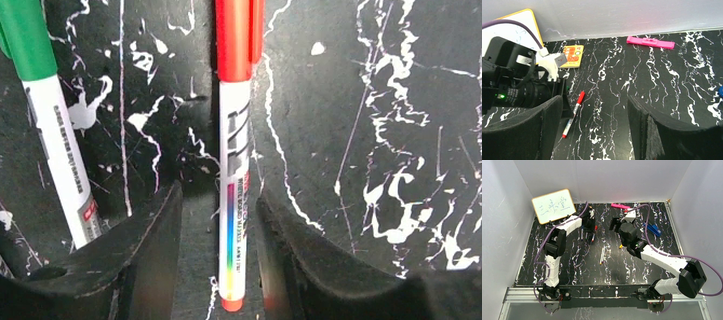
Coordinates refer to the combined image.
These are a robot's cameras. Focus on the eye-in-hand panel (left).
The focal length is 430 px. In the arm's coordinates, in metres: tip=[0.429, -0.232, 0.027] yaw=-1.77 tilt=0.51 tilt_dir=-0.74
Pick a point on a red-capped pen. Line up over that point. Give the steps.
Red-capped pen: at (235, 91)
Going straight down, the gripper lands at: (209, 176)
Error right in the picture ≈ 0.006 m
Error up in the picture ≈ 0.035 m
Picture right, in the arm's axes = (cos(yaw), sin(yaw)) = (cos(-1.77), sin(-1.77)) = (-0.198, -0.980)
Picture up, in the arm's axes = (-sin(yaw), cos(yaw)) = (0.980, -0.198)
Move = error right × picture right + error up × picture up = 0.006 × (-0.198, -0.980) + 0.035 × (0.980, -0.198) = (0.033, -0.013) m
New position = tip + move = (0.429, -0.232) + (0.033, -0.013) = (0.462, -0.245) m
Length of the move = √(0.033² + (-0.013)²) = 0.035 m
Lined up already (within 0.02 m)? 0.035 ≥ 0.02, so no
